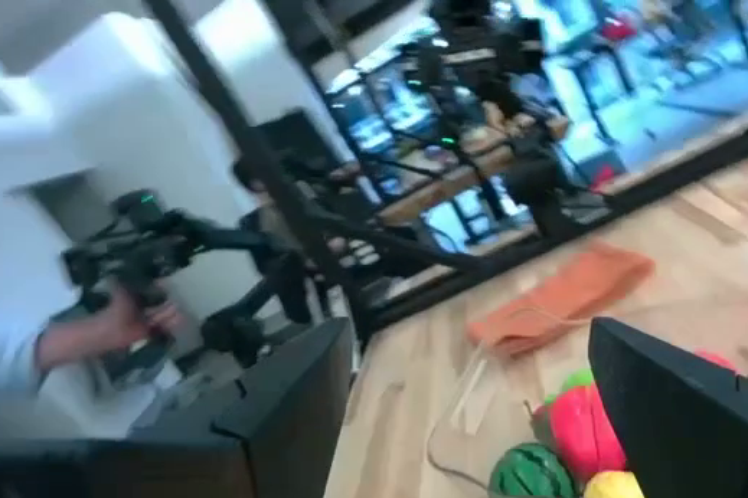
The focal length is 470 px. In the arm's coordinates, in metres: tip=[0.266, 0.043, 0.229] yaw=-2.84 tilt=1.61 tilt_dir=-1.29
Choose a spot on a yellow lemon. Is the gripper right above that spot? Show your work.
Yellow lemon: at (611, 487)
Spot straight below the gripper: below the image
Error right in the image: about -0.003 m
Error up in the image: about 0.126 m
Image right, in the arm's axes = (cos(yaw), sin(yaw)) = (cos(-2.84), sin(-2.84)) = (-0.955, -0.297)
Image up, in the arm's axes = (-sin(yaw), cos(yaw)) = (0.297, -0.955)
Move = error right * image right + error up * image up = -0.003 * (-0.955, -0.297) + 0.126 * (0.297, -0.955) = (0.040, -0.119) m
New position = tip + move = (0.266, 0.043) + (0.040, -0.119) = (0.306, -0.076) m
Distance to move = sqrt(0.040^2 + (-0.119)^2) = 0.126 m
Lined up (within 0.02 m)? 0.126 >= 0.02, so no
